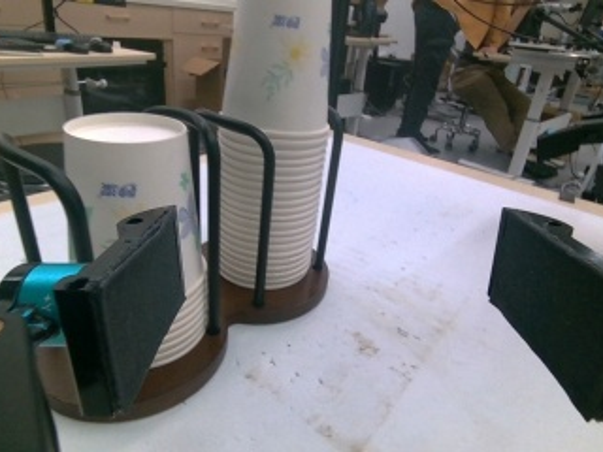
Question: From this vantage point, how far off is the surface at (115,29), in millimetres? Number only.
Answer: 2215

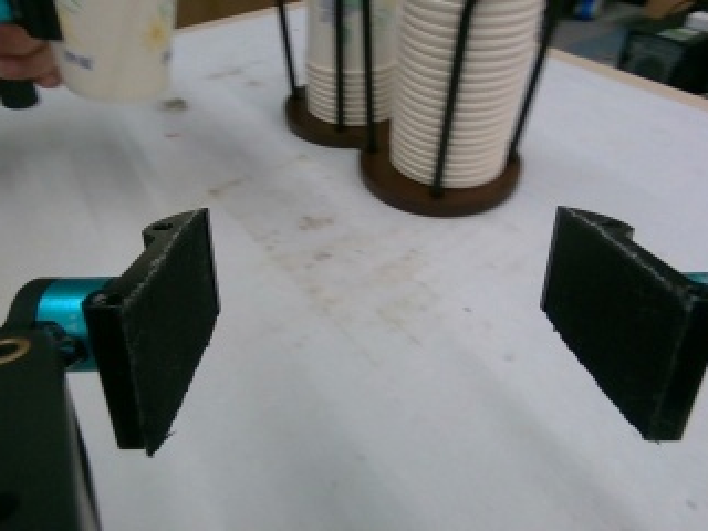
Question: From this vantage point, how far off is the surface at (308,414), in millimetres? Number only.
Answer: 196

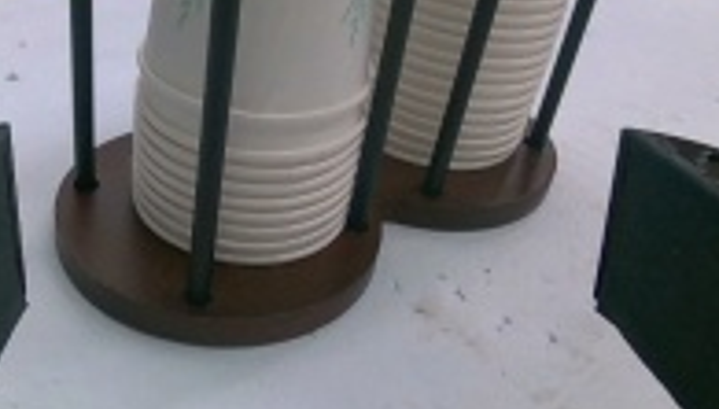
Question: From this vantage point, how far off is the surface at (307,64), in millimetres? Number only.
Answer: 208

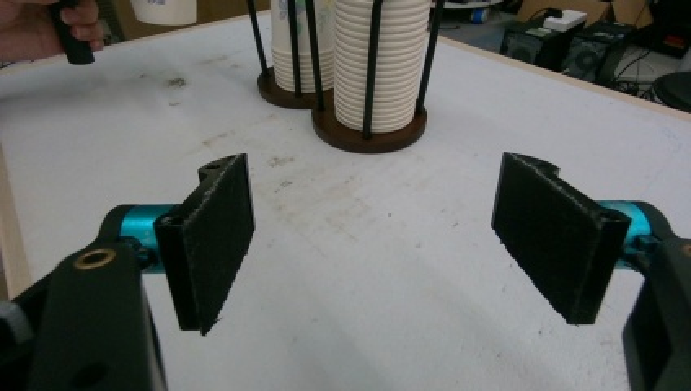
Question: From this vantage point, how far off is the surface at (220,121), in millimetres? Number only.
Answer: 340

